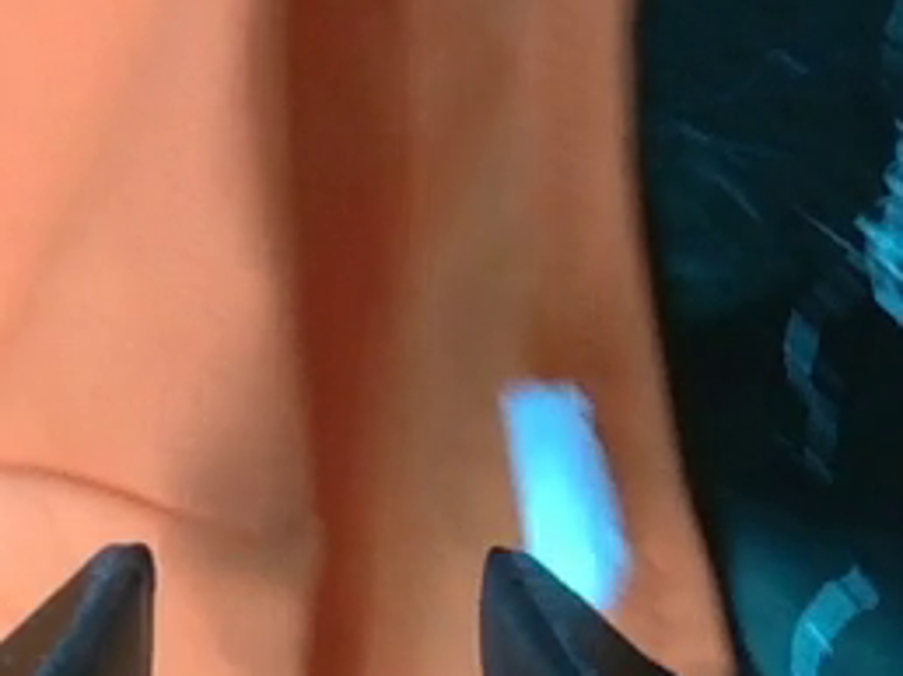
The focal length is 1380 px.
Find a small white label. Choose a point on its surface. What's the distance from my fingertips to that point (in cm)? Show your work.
Where the fingertips would meet: pixel (312, 579), depth ~ 14.9 cm
Small white label: pixel (561, 492), depth ~ 15.7 cm
Ahead = object depth - fingertip depth = 15.7 - 14.9 = 0.8 cm
Right of the fingertips ~ 2.8 cm
Down from the fingertips ~ -0.9 cm
Straight-line distance = sqrt(ahead**2 + right**2 + down**2) = sqrt(0.8**2 + 2.8**2 + (-0.9)**2) = 3.0 cm
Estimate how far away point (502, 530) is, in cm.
17.4
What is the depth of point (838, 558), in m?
0.154
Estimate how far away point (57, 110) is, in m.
0.179
